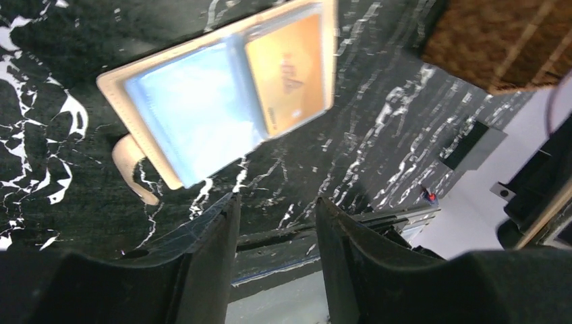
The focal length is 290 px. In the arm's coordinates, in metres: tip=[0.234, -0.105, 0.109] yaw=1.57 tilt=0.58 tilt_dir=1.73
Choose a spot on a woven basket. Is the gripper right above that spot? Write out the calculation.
Woven basket: pixel (499, 43)
Where the gripper would land: (209, 115)
Gap right in the image ≈ 0.243 m
Gap up in the image ≈ 0.018 m
Image right, in the arm's axes = (cos(yaw), sin(yaw)) = (cos(1.57), sin(1.57)) = (0.001, 1.000)
Image up, in the arm's axes = (-sin(yaw), cos(yaw)) = (-1.000, 0.001)
Move = gap right * image right + gap up * image up = 0.243 * (0.001, 1.000) + 0.018 * (-1.000, 0.001) = (-0.018, 0.243) m
New position = tip + move = (0.234, -0.105) + (-0.018, 0.243) = (0.216, 0.138) m
Distance to move = sqrt((-0.018)^2 + 0.243^2) = 0.244 m
Lined up (within 0.02 m)? 0.244 >= 0.02, so no
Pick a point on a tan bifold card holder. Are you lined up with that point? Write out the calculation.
Tan bifold card holder: pixel (219, 94)
Where the gripper would land: (209, 115)
Gap right in the image ≈ 0.010 m
Gap up in the image ≈ 0.014 m
Image right, in the arm's axes = (cos(yaw), sin(yaw)) = (cos(1.57), sin(1.57)) = (0.001, 1.000)
Image up, in the arm's axes = (-sin(yaw), cos(yaw)) = (-1.000, 0.001)
Move = gap right * image right + gap up * image up = 0.010 * (0.001, 1.000) + 0.014 * (-1.000, 0.001) = (-0.014, 0.010) m
New position = tip + move = (0.234, -0.105) + (-0.014, 0.010) = (0.220, -0.095) m
Distance to move = sqrt((-0.014)^2 + 0.010^2) = 0.017 m
Lined up (within 0.02 m)? 0.017 < 0.02, so yes
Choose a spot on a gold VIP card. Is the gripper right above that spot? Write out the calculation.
Gold VIP card: pixel (284, 52)
Where the gripper would land: (209, 115)
Gap right in the image ≈ 0.058 m
Gap up in the image ≈ 0.033 m
Image right, in the arm's axes = (cos(yaw), sin(yaw)) = (cos(1.57), sin(1.57)) = (0.001, 1.000)
Image up, in the arm's axes = (-sin(yaw), cos(yaw)) = (-1.000, 0.001)
Move = gap right * image right + gap up * image up = 0.058 * (0.001, 1.000) + 0.033 * (-1.000, 0.001) = (-0.033, 0.058) m
New position = tip + move = (0.234, -0.105) + (-0.033, 0.058) = (0.201, -0.047) m
Distance to move = sqrt((-0.033)^2 + 0.058^2) = 0.067 m
Lined up (within 0.02 m)? 0.067 >= 0.02, so no
